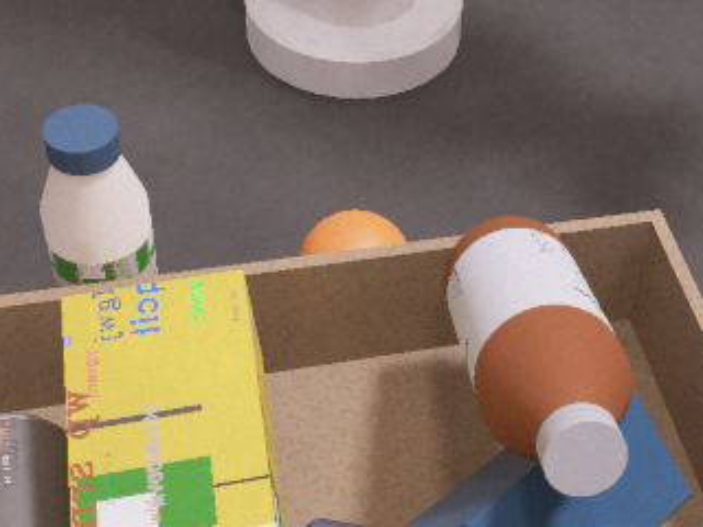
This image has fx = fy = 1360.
the bottle seen at <539, 352> depth value (cm) ... 49.4
pixel <159, 108> vs pixel <121, 236> farther ... pixel <159, 108>
depth to pixel <539, 323> (cm) ... 50.2
measured distance pixel <121, 236> to the bottle seen at <539, 352> (cm) ... 20.1
which farther pixel <146, 523> or pixel <102, 214> ... pixel <102, 214>
depth order pixel <462, 249> vs pixel <477, 124> - farther ... pixel <477, 124>
true distance pixel <159, 108> to pixel <539, 323> (cm) ... 36.9
